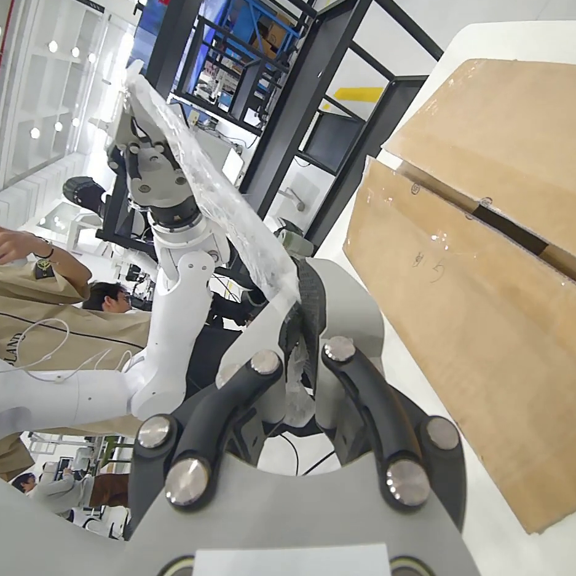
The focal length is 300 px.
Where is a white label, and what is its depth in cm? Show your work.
Pixel: (346, 567)
Opposite edges: (194, 567), (389, 567)
Size in pixels = 389 − 194 = 195 px
True size ≈ 3.9 cm
Distance = focal length × true size ÷ size in pixels = 300 × 3.9 ÷ 195 = 6.0 cm
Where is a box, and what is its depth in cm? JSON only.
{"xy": [562, 400], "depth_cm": 15.3}
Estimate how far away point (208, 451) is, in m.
0.066
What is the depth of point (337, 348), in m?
0.088
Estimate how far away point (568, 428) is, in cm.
14.8
